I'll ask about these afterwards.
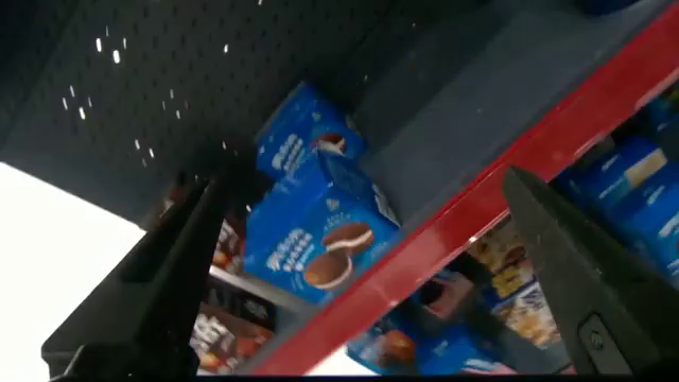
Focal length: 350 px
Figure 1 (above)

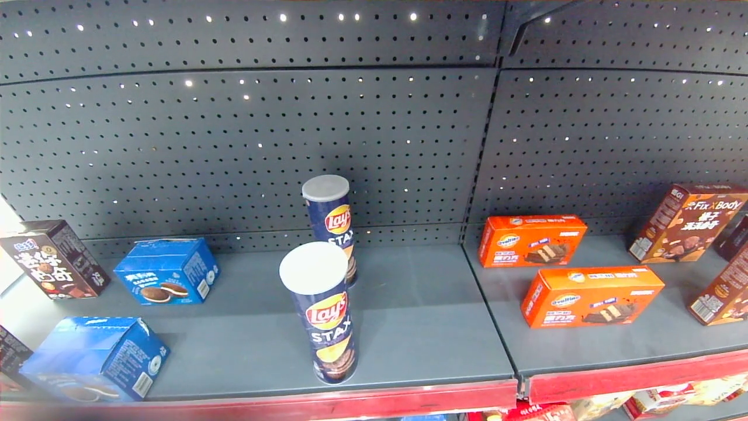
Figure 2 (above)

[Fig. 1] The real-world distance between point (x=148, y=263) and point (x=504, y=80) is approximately 33 cm.
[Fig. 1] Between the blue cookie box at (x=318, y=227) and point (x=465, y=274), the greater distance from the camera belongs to point (x=465, y=274).
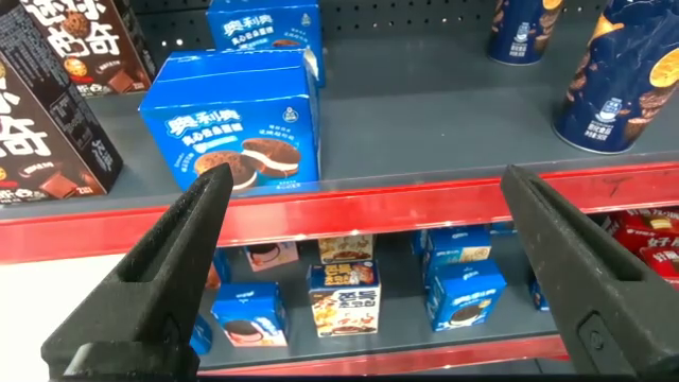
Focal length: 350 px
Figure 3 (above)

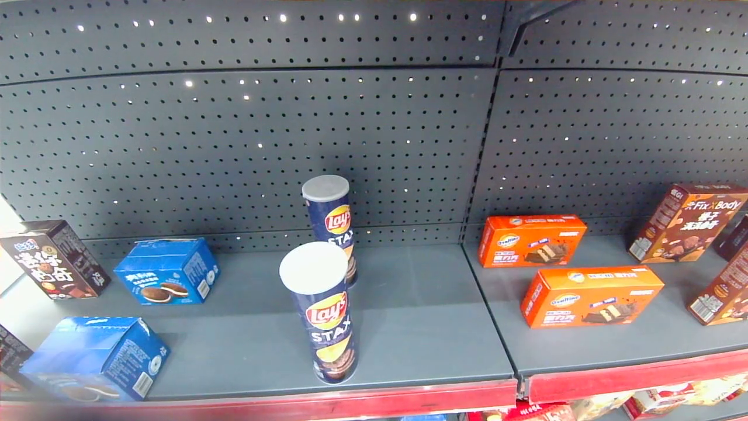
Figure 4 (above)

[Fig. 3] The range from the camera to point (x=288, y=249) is 70 cm.
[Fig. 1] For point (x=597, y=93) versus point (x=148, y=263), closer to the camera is point (x=148, y=263).
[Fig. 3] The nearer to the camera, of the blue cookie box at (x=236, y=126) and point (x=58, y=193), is the blue cookie box at (x=236, y=126).
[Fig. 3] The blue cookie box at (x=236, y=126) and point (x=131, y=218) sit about 13 cm from each other.
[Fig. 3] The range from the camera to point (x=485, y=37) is 48 cm.
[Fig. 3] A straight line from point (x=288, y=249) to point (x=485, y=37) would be 50 cm long.
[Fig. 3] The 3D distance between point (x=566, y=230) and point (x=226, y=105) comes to 20 cm.
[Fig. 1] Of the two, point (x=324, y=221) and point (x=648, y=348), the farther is point (x=324, y=221).
